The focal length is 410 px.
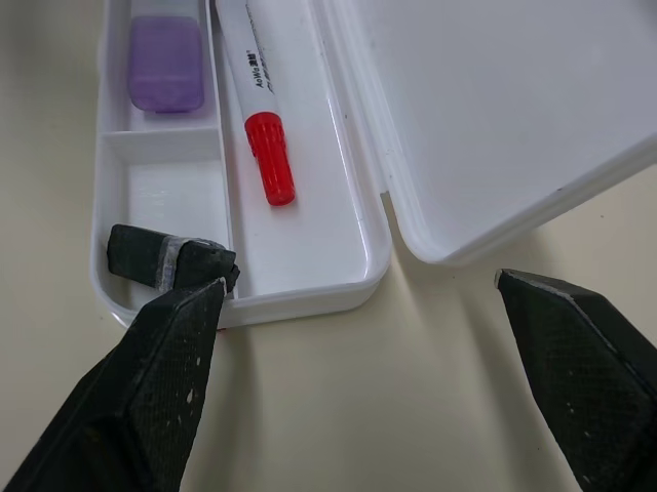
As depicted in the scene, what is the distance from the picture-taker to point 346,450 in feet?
0.384

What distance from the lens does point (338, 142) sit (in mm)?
168

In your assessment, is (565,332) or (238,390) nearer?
(565,332)

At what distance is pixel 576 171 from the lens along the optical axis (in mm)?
87

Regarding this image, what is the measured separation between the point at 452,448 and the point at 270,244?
0.287 ft

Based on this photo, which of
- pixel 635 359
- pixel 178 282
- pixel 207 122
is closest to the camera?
pixel 635 359

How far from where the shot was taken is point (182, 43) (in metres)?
0.147

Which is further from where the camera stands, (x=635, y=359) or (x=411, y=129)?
(x=411, y=129)

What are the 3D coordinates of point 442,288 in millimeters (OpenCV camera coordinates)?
(43, 15, 145)

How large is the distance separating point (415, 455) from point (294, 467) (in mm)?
36

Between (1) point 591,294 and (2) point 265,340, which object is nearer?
(1) point 591,294

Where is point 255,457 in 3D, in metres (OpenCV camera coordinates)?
(-0.019, 0.060, 0.113)

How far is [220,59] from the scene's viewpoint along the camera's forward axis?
17.0cm

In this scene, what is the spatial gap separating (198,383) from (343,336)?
2.36 inches

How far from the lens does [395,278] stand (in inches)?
5.72

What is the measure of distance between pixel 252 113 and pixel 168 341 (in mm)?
102

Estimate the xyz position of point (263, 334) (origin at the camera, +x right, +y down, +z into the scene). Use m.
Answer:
(-0.019, 0.028, 0.129)

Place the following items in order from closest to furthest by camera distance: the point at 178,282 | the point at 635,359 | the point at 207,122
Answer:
the point at 635,359
the point at 178,282
the point at 207,122

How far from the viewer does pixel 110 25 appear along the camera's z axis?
0.504ft

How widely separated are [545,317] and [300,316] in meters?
0.072

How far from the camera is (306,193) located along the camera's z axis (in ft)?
0.512

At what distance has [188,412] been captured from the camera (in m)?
0.076
